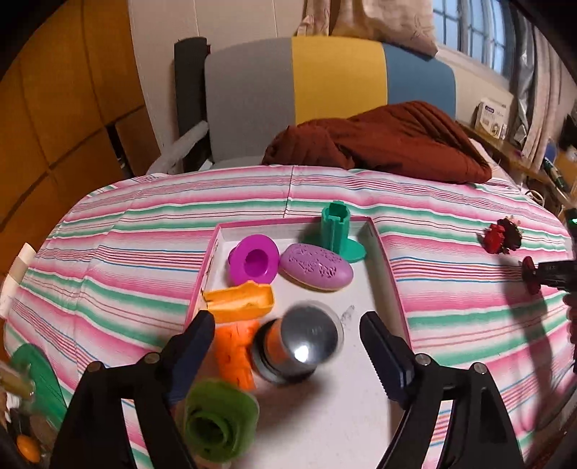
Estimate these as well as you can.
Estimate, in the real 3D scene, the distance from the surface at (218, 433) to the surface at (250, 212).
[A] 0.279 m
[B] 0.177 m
A
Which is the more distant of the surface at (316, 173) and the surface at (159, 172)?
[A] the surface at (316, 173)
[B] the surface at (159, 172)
B
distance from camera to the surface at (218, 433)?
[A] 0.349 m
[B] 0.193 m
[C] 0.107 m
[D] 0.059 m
C
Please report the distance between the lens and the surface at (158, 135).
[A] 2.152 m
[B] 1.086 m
B
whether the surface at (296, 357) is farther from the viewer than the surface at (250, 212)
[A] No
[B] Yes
A
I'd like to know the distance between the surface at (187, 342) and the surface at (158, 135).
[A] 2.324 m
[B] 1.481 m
B
